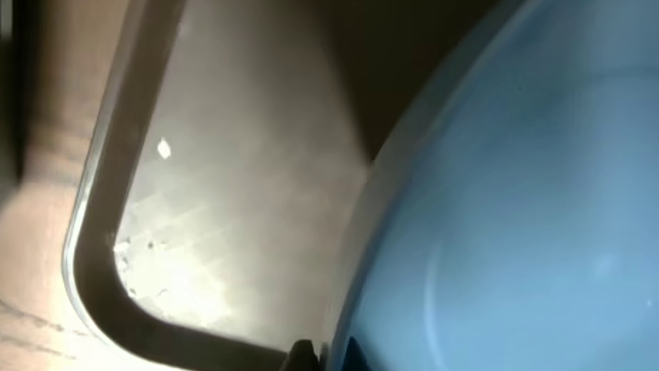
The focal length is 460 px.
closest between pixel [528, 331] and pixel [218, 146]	Pixel [528, 331]
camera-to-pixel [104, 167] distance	0.174 m
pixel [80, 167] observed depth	0.178 m
